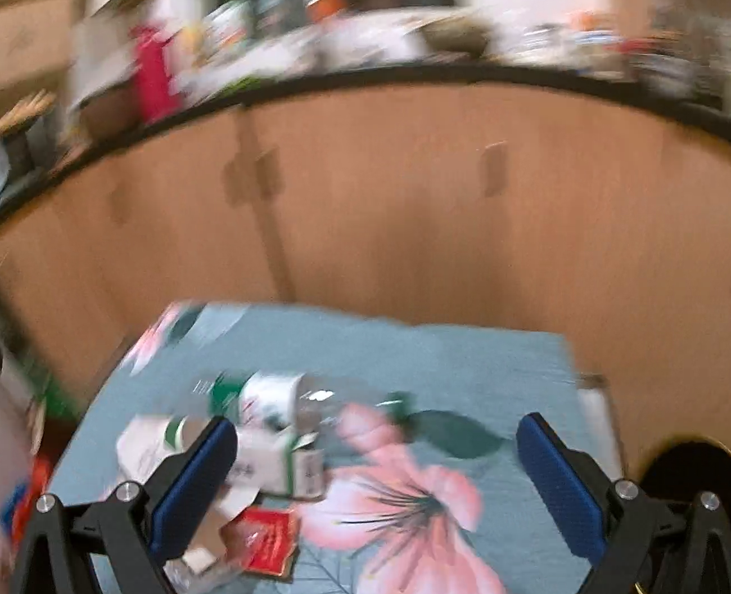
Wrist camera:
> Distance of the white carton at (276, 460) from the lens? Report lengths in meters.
0.268 m.
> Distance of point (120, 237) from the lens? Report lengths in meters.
0.843 m.
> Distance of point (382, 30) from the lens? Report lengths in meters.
0.827 m.
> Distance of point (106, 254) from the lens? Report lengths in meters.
0.902 m.
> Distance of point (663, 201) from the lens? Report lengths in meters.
0.474 m.
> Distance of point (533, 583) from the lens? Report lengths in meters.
0.176 m.
